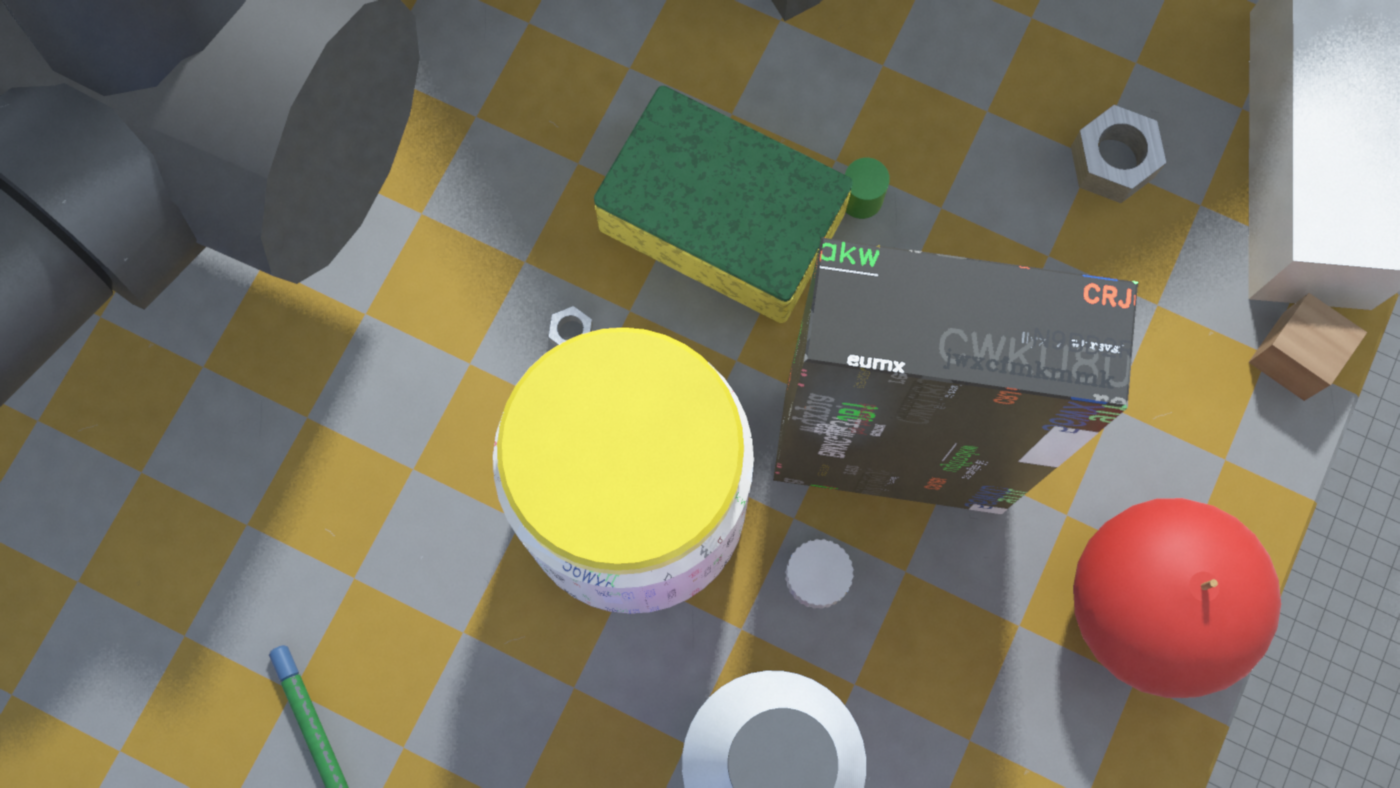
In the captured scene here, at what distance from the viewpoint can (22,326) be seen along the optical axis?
1.555ft

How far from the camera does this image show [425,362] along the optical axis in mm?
616

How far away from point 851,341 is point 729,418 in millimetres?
80

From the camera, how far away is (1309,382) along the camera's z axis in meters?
0.597

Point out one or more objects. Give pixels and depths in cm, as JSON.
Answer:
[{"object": "nut", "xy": [565, 318], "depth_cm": 61.5}, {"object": "sponge", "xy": [721, 203], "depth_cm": 59.5}]

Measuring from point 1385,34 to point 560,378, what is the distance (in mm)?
358

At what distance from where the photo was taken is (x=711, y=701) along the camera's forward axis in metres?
0.464

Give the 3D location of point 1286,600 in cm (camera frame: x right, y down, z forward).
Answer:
(46.6, 16.4, 120.5)

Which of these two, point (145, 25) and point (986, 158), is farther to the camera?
point (986, 158)

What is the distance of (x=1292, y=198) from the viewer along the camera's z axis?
58.3cm

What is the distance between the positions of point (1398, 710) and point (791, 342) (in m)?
0.807

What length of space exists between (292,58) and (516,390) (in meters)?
0.125

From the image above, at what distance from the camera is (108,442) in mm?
608

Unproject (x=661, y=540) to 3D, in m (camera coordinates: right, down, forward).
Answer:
(-0.012, 0.047, 0.487)

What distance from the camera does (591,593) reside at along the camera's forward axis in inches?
21.10

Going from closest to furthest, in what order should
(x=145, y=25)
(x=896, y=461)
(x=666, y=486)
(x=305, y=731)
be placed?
(x=145, y=25) < (x=666, y=486) < (x=896, y=461) < (x=305, y=731)

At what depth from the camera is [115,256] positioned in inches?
18.75

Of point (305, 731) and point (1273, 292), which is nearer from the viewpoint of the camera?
point (305, 731)
